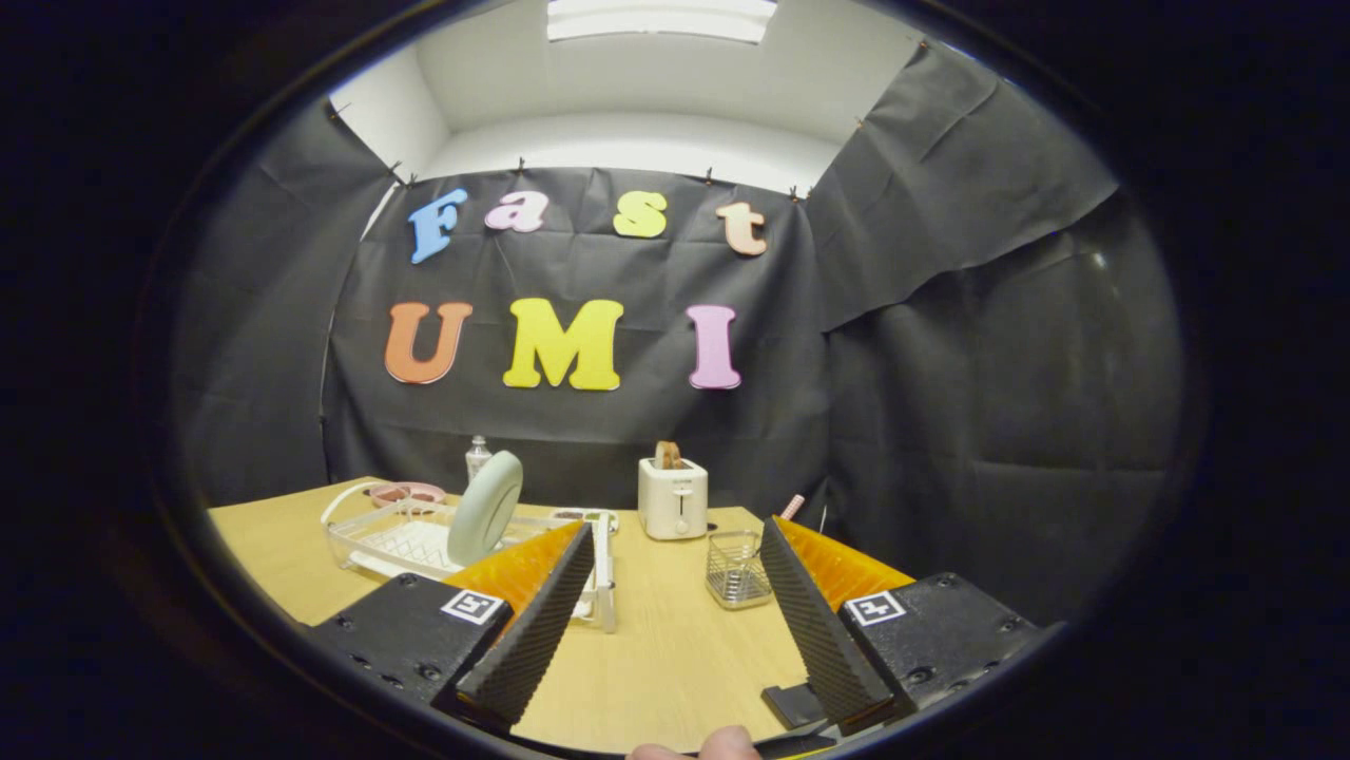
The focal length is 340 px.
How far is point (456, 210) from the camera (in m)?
0.91
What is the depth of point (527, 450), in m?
0.89
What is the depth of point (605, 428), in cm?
96.5
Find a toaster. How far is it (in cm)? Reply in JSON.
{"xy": [672, 489], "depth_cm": 63.1}
